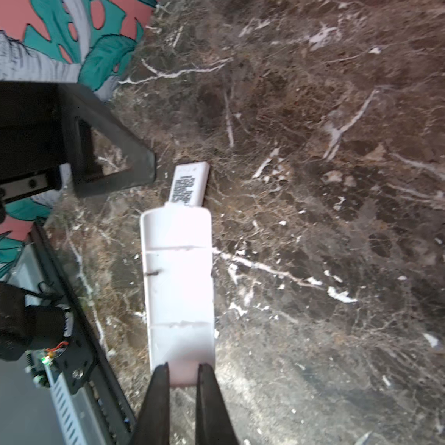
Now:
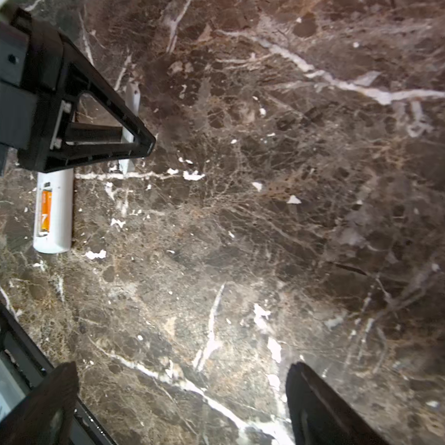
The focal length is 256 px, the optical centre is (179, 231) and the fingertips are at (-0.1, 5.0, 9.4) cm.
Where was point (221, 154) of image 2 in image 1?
[383, 286]
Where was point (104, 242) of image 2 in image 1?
[219, 322]
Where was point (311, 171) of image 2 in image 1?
out of view
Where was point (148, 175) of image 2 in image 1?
[283, 274]
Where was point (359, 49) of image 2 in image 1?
out of view
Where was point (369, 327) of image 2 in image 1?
out of view
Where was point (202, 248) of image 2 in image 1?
[343, 380]
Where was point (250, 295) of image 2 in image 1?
out of view
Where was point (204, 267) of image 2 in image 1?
[342, 402]
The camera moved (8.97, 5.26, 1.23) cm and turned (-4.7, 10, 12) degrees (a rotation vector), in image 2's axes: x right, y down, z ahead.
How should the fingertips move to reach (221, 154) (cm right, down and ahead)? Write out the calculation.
In image 1: (383, 286)
Lens distortion: small
Without the rotation = (383, 286) rotated by (4.7, -10, -12) degrees = (321, 226)
Parallax in x = 321 - 221 = 100 px
Pixels from centre = 321 - 179 = 142 px
Depth = (focal length * move right - pixels from centre * move ahead) / parallax = (256 * 8.97 - 142 * 1.23) / 100 = (2296.32 - 174.66) / 100 = 2121.66 / 100 = 21.2 cm
Right of the camera ~ 3.5 cm
Down from the camera ~ -6.0 cm
From the fingertips = (right, down, depth) - fingertips = (3.5, -6.0, 21.2) - (-0.1, 5.0, 9.4) = (3.6, -11.0, 11.8) cm
Between the fingers? no
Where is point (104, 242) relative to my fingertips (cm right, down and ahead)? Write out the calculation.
In image 1: (219, 322)
Lens distortion: small
Without the rotation = (219, 322) rotated by (4.7, -10, -12) degrees = (189, 292)
Parallax in x = 189 - 104 = 85 px
Pixels from centre = 189 - 179 = 10 px
Depth = (focal length * move right - pixels from centre * move ahead) / parallax = (256 * 8.97 - 10 * 1.23) / 85 = (2296.32 - 12.3) / 85 = 2284.02 / 85 = 26.9 cm
Right of the camera ~ -7.9 cm
Down from the camera ~ 1.0 cm
From the fingertips = (right, down, depth) - fingertips = (-7.9, 1.0, 26.9) - (-0.1, 5.0, 9.4) = (-7.8, -4.0, 17.5) cm
Between the fingers? no
